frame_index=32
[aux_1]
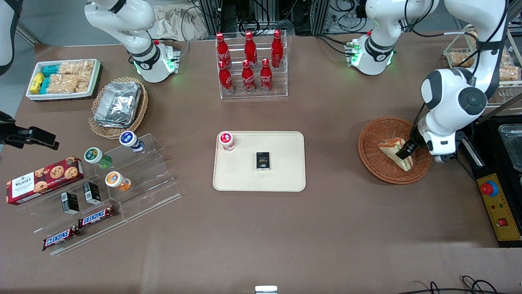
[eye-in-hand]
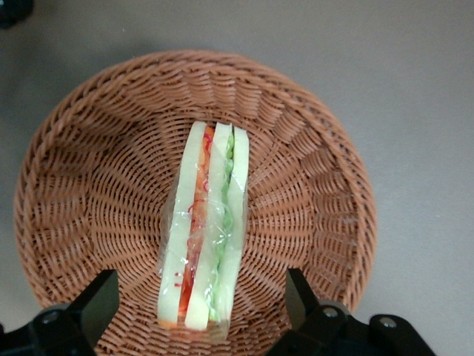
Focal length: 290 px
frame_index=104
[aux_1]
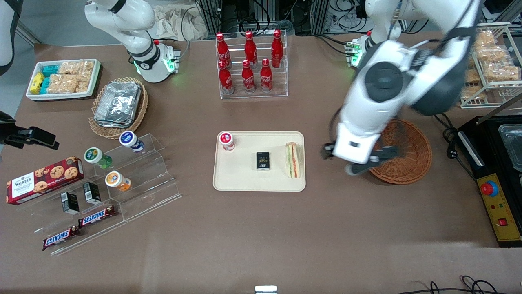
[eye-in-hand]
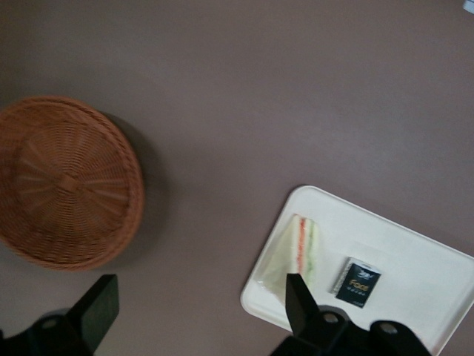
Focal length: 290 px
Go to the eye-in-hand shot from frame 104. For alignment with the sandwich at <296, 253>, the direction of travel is right.
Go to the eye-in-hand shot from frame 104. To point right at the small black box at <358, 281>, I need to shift 213 mm to the right and 165 mm down.
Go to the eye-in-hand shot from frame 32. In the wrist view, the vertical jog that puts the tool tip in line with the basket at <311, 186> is 31 mm up.
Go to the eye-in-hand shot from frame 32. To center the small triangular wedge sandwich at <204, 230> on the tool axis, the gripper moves 11 mm to the left and 14 mm up.
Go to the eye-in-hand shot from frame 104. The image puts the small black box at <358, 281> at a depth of 479 mm.
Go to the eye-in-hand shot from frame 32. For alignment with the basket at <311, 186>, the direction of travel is right.
